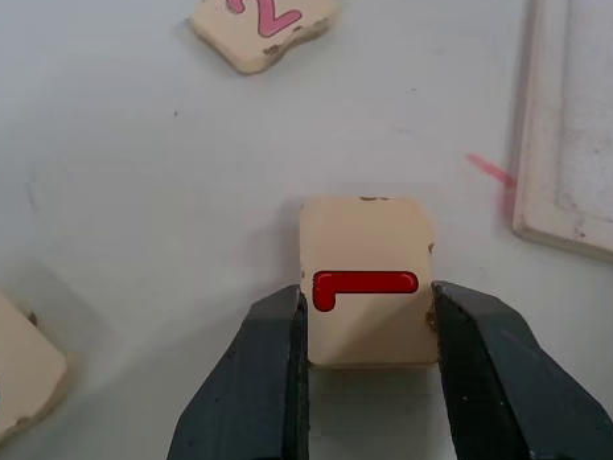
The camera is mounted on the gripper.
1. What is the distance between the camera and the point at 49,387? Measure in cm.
Looks like 9.3 cm.
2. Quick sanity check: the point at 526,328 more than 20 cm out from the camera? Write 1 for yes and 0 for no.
0
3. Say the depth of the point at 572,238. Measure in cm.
That's 11.3 cm.
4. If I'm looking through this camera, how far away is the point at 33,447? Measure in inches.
I'd estimate 3.5 in.
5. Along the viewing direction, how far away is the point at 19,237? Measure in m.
It's about 0.110 m away.
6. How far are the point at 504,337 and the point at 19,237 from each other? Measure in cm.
Close to 9.7 cm.
